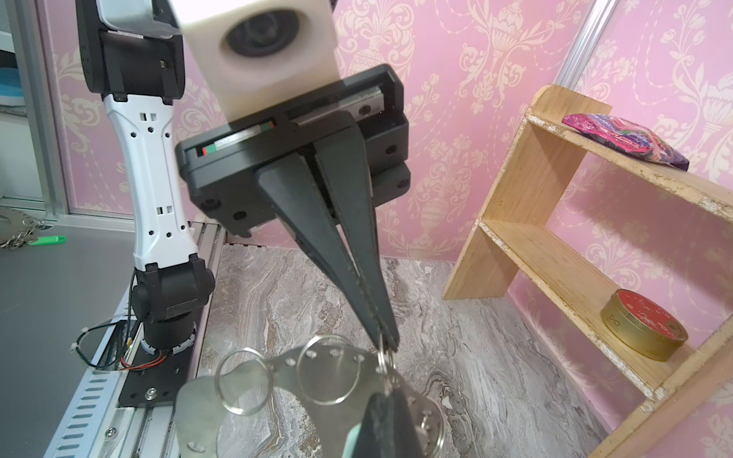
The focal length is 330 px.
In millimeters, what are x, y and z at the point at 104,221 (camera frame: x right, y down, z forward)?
(-524, -15, 689)

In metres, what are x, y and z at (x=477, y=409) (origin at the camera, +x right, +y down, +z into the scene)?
(0.195, 0.293, 0.560)

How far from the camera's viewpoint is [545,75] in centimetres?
77.3

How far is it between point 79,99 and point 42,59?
0.067 metres

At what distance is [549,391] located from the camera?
0.636 meters

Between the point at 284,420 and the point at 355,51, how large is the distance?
62.9 cm

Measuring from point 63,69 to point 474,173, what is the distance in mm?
866

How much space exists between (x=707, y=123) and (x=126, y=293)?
3.332 feet

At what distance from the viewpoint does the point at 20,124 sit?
633 millimetres

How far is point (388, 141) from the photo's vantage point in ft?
0.536

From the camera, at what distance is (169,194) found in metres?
0.422

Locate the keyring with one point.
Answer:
[196,421]

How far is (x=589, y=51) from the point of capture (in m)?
0.732

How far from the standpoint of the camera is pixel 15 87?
2.070ft

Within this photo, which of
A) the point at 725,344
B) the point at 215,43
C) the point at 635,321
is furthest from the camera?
the point at 635,321

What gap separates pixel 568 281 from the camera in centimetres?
56.1

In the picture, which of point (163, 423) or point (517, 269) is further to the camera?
point (517, 269)

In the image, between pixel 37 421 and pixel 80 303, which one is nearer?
pixel 37 421
